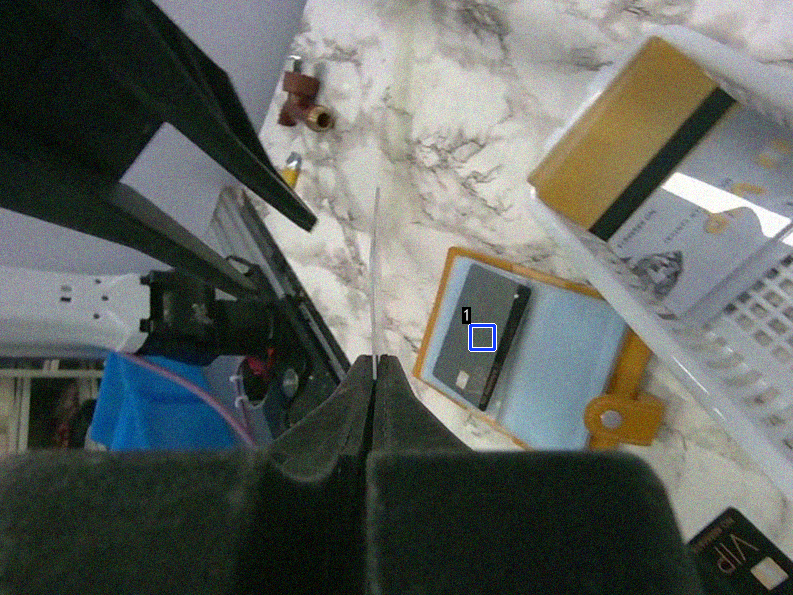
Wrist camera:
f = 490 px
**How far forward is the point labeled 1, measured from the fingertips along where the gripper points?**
About 0.11 metres

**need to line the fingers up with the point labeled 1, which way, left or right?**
Right

